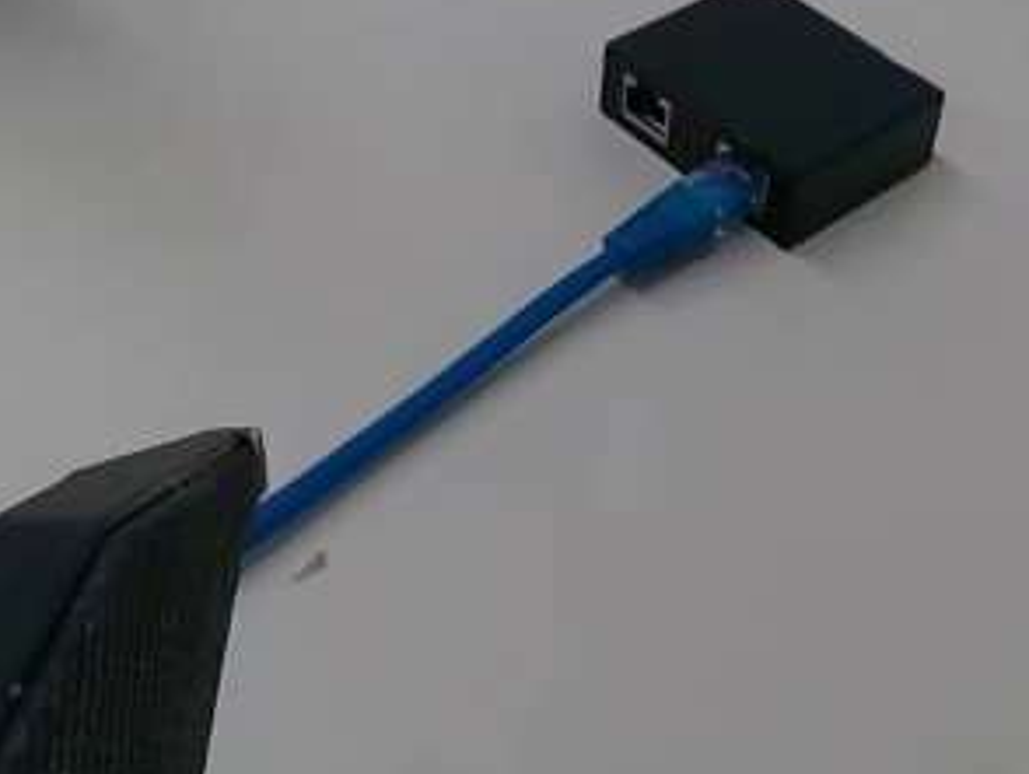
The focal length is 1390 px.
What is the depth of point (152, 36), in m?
0.296
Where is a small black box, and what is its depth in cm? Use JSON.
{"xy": [743, 78], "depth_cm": 26.9}
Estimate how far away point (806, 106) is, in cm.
26.4
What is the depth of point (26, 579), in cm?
7.1
